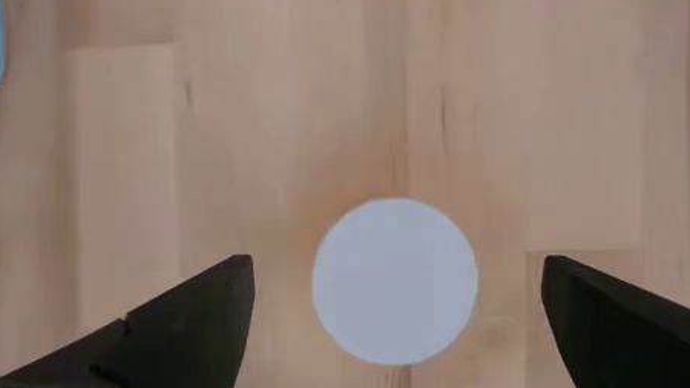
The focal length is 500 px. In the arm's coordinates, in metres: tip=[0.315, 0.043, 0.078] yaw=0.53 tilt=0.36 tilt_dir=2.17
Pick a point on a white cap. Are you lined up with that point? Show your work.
White cap: at (396, 263)
Spot straight below the gripper: (397, 256)
Gap right in the image ≈ -0.001 m
Gap up in the image ≈ -0.001 m
Image right, in the arm's axes = (cos(yaw), sin(yaw)) = (cos(0.53), sin(0.53)) = (0.863, 0.506)
Image up, in the arm's axes = (-sin(yaw), cos(yaw)) = (-0.506, 0.863)
Move = gap right × image right + gap up × image up = -0.001 × (0.863, 0.506) + (-0.001) × (-0.506, 0.863) = (0.000, -0.001) m
Goal = tip + move = (0.315, 0.043) + (0.000, -0.001) = (0.315, 0.042) m
Distance to move = √(0.000² + (-0.001)²) = 0.001 m
Lined up (within 0.02 m)? 0.001 < 0.02, so yes
